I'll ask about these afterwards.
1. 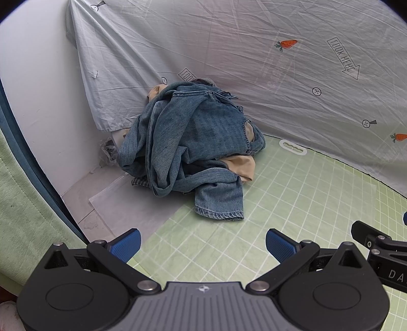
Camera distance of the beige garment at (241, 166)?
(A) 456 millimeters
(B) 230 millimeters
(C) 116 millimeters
A
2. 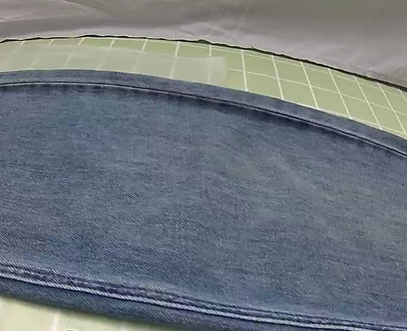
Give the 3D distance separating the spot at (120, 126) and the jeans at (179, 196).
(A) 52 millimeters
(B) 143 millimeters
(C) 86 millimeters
C
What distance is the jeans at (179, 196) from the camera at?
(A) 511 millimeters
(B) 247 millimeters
B
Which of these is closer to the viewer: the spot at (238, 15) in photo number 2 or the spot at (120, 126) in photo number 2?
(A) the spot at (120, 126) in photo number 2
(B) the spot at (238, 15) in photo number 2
A
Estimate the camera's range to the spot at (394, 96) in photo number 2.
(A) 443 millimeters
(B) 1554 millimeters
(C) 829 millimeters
A
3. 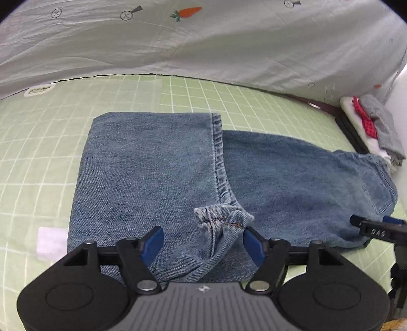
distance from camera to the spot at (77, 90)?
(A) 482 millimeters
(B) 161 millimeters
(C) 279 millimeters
C
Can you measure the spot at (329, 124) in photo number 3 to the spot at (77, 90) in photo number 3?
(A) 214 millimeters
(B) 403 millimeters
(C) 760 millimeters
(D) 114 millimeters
C
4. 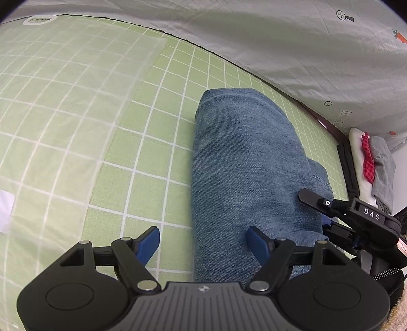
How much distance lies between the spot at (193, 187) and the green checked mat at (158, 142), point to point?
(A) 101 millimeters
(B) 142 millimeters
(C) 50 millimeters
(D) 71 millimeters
D
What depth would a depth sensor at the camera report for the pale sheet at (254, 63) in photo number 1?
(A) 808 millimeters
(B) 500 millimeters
B
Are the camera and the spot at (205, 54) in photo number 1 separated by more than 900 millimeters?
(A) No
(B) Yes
A
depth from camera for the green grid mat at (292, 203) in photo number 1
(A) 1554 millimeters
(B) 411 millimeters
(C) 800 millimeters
B
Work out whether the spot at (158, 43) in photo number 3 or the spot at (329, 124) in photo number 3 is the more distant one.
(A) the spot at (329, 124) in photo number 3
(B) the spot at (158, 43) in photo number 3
A
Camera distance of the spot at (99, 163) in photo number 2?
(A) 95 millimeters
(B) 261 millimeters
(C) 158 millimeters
B
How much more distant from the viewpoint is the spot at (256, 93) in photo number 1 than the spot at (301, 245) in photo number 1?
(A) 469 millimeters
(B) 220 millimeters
A
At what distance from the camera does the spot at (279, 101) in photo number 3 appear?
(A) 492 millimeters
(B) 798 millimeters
A
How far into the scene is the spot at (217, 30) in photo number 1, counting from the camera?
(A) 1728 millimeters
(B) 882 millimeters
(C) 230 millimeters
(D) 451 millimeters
D
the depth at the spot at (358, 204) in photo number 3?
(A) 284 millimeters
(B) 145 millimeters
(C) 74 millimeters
A
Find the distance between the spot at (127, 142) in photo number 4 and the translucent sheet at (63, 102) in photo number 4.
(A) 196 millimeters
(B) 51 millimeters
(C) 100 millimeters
C
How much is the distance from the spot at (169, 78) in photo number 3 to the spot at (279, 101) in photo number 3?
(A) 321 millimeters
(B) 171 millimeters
A
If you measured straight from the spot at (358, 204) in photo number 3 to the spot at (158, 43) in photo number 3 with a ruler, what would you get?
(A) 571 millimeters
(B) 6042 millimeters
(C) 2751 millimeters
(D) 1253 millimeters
A
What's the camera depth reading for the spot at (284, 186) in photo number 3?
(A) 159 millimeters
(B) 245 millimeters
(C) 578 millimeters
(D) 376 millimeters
B
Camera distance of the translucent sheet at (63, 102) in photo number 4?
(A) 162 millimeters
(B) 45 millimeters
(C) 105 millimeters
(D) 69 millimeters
A
